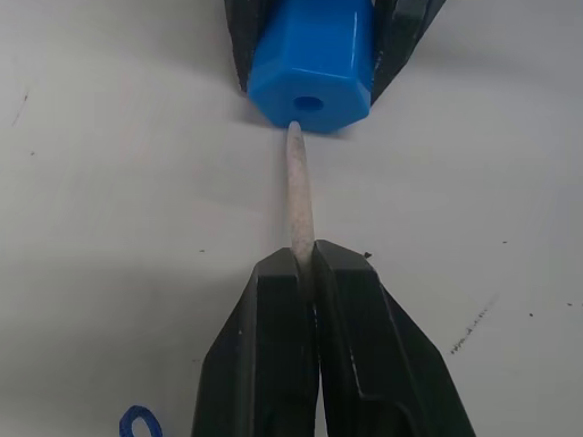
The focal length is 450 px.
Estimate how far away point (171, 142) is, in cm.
12.0
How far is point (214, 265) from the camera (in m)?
0.110
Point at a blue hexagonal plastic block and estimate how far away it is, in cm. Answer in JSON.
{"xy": [311, 76], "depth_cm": 10.1}
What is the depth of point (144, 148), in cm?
11.9
